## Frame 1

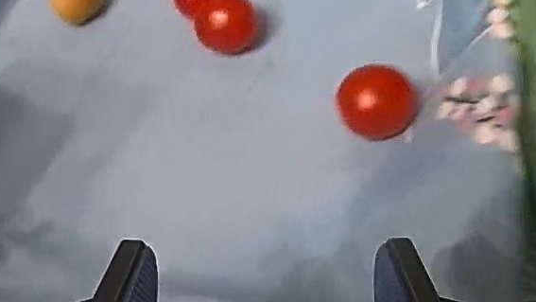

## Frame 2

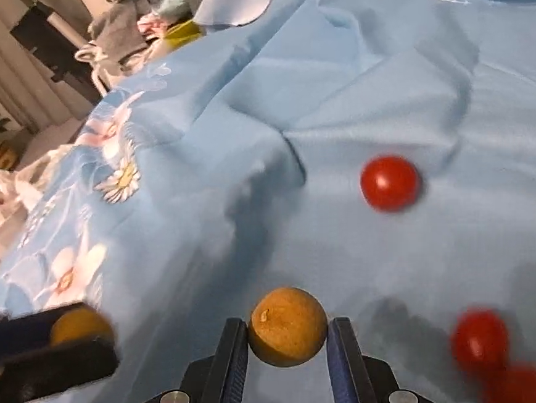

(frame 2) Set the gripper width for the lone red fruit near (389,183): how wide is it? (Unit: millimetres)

35 mm

